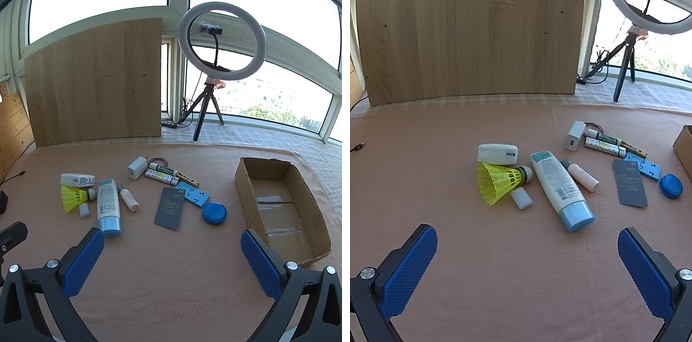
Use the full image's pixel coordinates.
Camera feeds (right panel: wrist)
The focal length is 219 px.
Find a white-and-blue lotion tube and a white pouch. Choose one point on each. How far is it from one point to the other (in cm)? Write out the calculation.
White-and-blue lotion tube: at (561, 190), depth ≈ 30.4 cm
White pouch: at (497, 154), depth ≈ 29.8 cm
Gap across the image ≈ 10.1 cm
Depth gap = 30.4 - 29.8 = 0.6 cm
Distance = sqrt(gap across the image^2 + depth gap^2) = sqrt(10.1^2 + 0.6^2) = 10.1 cm
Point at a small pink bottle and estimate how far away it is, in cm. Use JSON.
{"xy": [580, 174], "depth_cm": 33.8}
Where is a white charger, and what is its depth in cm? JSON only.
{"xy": [575, 135], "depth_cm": 37.4}
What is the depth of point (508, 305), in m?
0.220
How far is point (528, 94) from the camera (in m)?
0.526
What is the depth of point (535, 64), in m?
0.483
